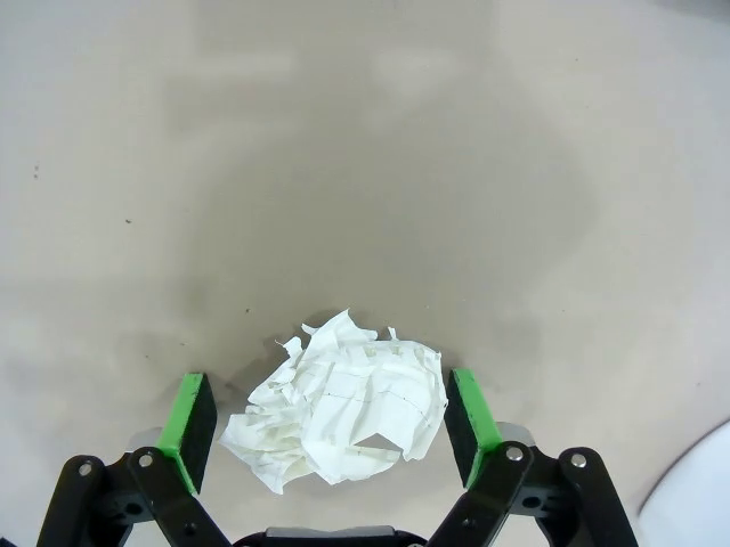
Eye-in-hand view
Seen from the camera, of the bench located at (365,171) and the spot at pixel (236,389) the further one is the spot at pixel (236,389).
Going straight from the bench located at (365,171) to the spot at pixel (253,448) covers 9.2 cm.
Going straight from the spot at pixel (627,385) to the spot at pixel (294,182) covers 16.9 cm.
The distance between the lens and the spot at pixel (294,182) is 10.8 cm.
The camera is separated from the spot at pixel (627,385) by 16.3 cm.
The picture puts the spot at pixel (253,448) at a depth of 12.4 cm.
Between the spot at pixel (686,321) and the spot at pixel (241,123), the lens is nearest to the spot at pixel (241,123).
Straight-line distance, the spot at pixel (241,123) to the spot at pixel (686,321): 19.5 cm.
